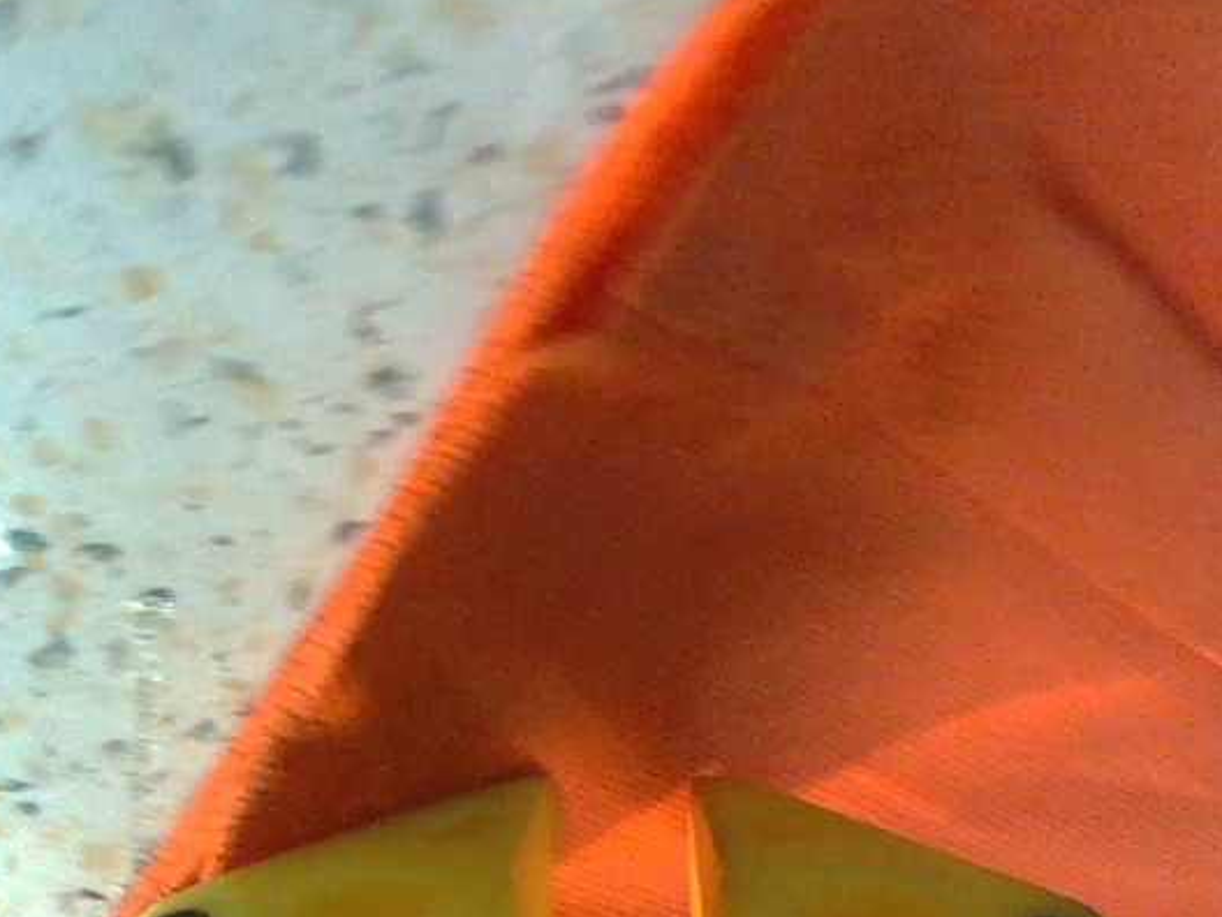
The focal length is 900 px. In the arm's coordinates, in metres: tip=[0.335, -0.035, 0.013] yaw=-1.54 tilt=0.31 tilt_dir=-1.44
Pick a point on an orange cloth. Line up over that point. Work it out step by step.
Orange cloth: pixel (882, 461)
Going straight down, the gripper lands at: (613, 825)
Offset right in the picture ≈ 0.025 m
Offset up in the picture ≈ 0.038 m
Picture right, in the arm's axes = (cos(yaw), sin(yaw)) = (cos(-1.54), sin(-1.54)) = (0.031, -1.000)
Picture up, in the arm's axes = (-sin(yaw), cos(yaw)) = (1.000, 0.031)
Move = offset right × picture right + offset up × picture up = 0.025 × (0.031, -1.000) + 0.038 × (1.000, 0.031) = (0.039, -0.024) m
Goal = tip + move = (0.335, -0.035) + (0.039, -0.024) = (0.374, -0.059) m
Distance to move = √(0.039² + (-0.024)²) = 0.046 m
Lined up already (within 0.02 m)? 0.046 ≥ 0.02, so no
